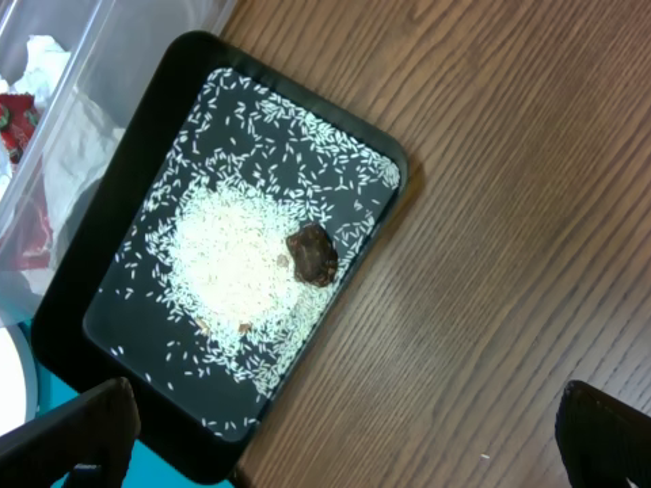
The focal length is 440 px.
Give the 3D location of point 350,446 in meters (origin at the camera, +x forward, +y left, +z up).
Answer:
(0.326, -0.019, -0.150)

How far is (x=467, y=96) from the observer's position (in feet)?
0.963

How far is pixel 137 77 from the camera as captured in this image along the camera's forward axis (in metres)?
0.320

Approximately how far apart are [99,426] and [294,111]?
10.68 inches

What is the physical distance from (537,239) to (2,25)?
45.9 cm

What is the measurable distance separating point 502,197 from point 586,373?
0.426 feet

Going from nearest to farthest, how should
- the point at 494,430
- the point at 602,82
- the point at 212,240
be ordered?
1. the point at 602,82
2. the point at 494,430
3. the point at 212,240

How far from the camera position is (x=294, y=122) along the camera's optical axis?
321 millimetres

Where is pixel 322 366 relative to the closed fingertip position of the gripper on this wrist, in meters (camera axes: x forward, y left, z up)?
(0.233, 0.006, -0.057)

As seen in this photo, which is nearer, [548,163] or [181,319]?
[548,163]

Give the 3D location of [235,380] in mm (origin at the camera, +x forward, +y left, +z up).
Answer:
(342, 69, -105)

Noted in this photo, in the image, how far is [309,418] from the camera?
0.332 meters

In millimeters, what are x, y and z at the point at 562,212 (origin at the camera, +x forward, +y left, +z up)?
(282, -156, 21)

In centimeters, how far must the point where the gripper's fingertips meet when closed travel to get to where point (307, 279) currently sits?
22.3

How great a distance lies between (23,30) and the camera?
1.226ft

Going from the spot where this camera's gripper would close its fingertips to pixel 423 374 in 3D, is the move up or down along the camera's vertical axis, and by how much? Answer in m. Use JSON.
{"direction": "down", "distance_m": 0.058}

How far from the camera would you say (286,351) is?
1.083ft

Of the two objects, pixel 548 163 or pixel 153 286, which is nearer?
pixel 548 163

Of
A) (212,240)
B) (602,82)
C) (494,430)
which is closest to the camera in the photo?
(602,82)

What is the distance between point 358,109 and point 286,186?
7.6 centimetres

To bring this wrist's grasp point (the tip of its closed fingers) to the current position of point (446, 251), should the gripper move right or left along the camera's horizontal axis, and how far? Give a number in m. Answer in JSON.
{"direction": "right", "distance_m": 0.080}

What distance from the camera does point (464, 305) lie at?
0.301 m

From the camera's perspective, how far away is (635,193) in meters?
0.271

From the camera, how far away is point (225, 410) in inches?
13.59

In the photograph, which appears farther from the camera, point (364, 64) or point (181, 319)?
point (181, 319)

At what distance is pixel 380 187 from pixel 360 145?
33 mm

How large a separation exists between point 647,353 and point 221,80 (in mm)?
350
